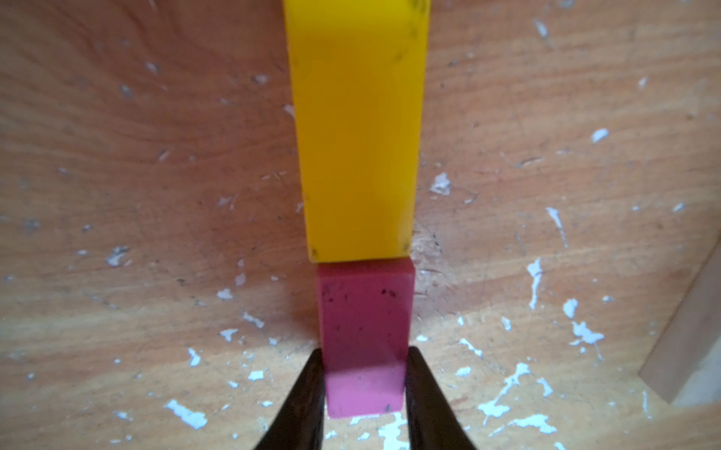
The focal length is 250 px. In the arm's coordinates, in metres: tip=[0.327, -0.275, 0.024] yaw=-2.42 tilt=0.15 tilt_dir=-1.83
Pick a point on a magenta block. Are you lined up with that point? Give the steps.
Magenta block: pixel (365, 334)
Spot straight below the gripper: (365, 359)
Offset right in the picture ≈ -0.001 m
Offset up in the picture ≈ 0.021 m
Picture right, in the arm's axes = (cos(yaw), sin(yaw)) = (cos(-2.42), sin(-2.42)) = (-0.751, -0.661)
Picture up, in the arm's axes = (-sin(yaw), cos(yaw)) = (0.661, -0.751)
Move = offset right × picture right + offset up × picture up = -0.001 × (-0.751, -0.661) + 0.021 × (0.661, -0.751) = (0.015, -0.015) m
Target = tip + move = (0.327, -0.275) + (0.015, -0.015) = (0.342, -0.290) m
Distance to move = √(0.015² + (-0.015)²) = 0.021 m
Lined up (within 0.02 m)? 0.021 ≥ 0.02, so no
